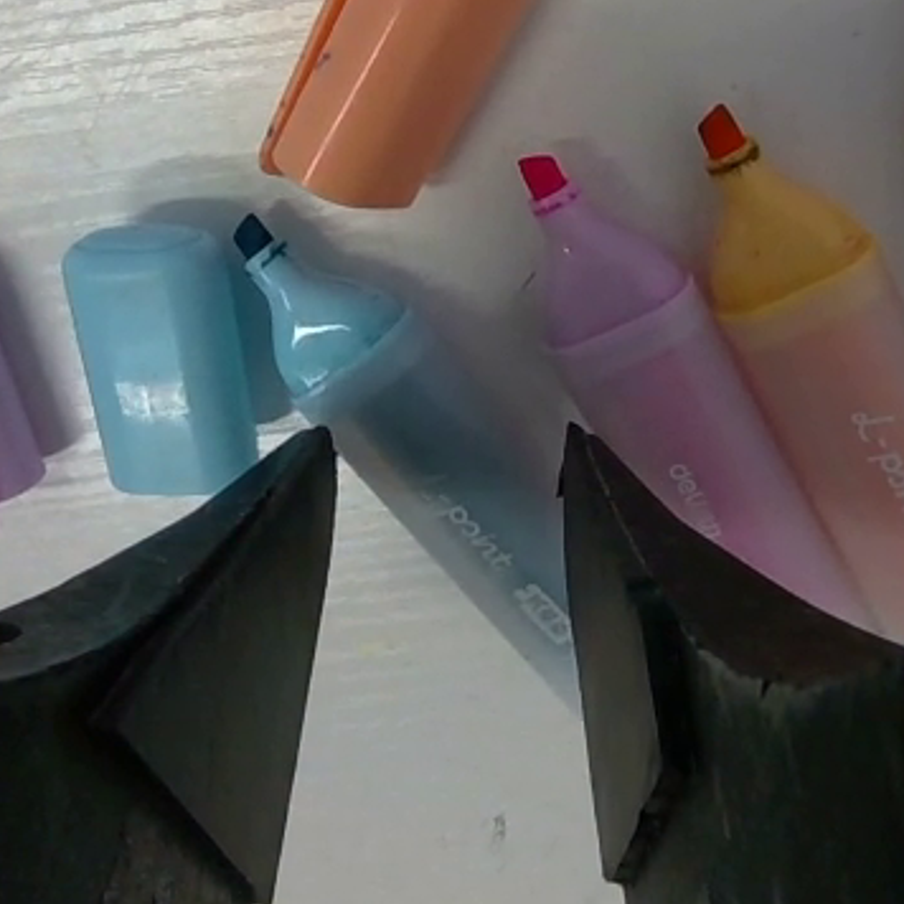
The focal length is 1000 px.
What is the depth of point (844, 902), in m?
0.04
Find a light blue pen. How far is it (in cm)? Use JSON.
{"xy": [366, 372], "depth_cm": 14.1}
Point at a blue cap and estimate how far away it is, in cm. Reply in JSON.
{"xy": [146, 285], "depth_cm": 14.0}
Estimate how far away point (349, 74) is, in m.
0.12
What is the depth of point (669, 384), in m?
0.14
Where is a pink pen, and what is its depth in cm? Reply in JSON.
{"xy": [631, 333], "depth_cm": 13.8}
